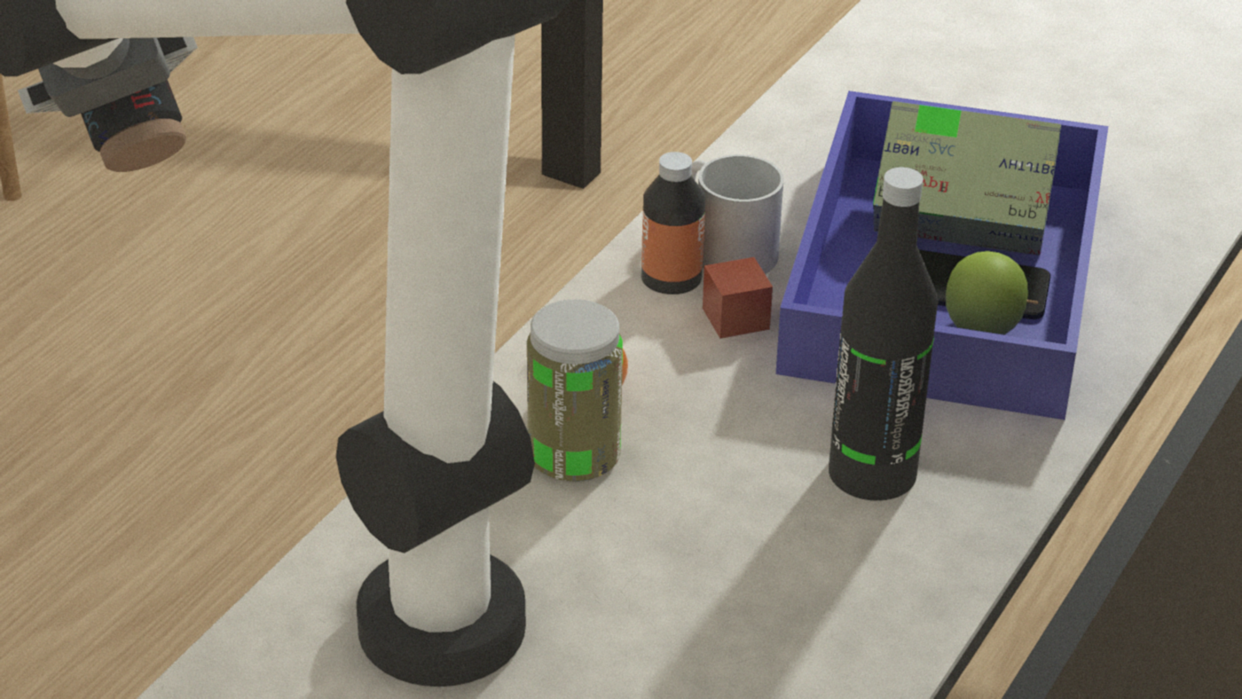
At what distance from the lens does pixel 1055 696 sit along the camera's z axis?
131.4 centimetres

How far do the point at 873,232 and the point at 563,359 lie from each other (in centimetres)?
49.6

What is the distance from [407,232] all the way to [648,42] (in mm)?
2677

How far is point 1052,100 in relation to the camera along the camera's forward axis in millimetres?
2529

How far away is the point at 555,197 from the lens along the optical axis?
3.82 metres

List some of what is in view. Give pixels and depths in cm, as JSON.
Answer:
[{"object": "mug", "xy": [741, 208], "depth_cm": 221.2}, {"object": "box", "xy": [974, 175], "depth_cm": 226.6}]

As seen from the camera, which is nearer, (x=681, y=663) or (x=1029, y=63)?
(x=681, y=663)

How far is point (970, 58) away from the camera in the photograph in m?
2.60

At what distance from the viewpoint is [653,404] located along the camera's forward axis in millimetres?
2109

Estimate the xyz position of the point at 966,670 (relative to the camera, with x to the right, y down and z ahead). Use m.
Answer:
(0.434, 0.403, 2.990)

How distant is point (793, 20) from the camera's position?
428.6 cm

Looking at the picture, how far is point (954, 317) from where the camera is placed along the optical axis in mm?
2164

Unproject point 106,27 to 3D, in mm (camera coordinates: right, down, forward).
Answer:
(-354, -222, 1636)

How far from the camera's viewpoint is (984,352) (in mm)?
2078

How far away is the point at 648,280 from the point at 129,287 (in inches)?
61.64

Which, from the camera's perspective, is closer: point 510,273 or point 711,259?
point 711,259

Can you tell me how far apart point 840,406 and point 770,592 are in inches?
6.72

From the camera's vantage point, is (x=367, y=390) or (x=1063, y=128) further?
(x=367, y=390)
